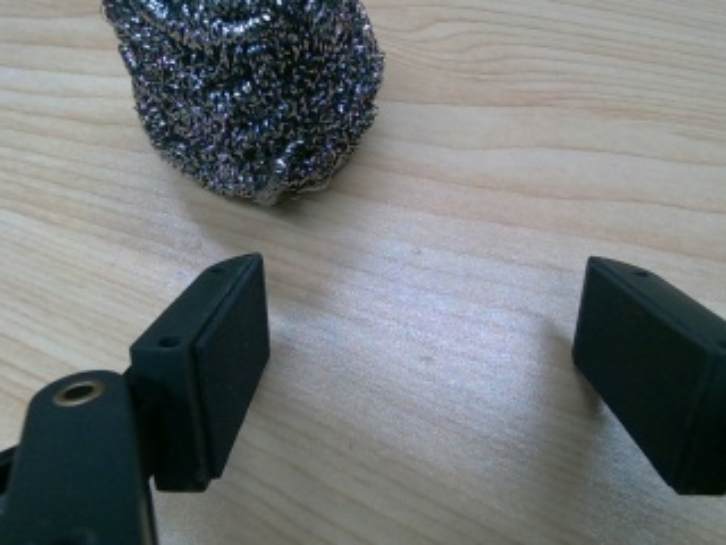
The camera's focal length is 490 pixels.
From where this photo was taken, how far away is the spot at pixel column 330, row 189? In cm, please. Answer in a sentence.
The distance from the camera to the spot at pixel column 330, row 189 is 12.7 centimeters.
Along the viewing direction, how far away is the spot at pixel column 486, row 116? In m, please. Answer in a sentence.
The estimated depth of the spot at pixel column 486, row 116 from the camera is 0.138 meters.
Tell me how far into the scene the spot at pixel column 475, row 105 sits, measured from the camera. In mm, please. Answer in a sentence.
The spot at pixel column 475, row 105 appears at a camera distance of 140 millimeters.
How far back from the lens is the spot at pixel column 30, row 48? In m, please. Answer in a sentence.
The spot at pixel column 30, row 48 lies at roughly 0.156 meters from the camera.
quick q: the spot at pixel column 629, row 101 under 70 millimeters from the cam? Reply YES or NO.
NO
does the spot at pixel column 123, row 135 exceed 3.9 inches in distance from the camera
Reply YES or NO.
YES
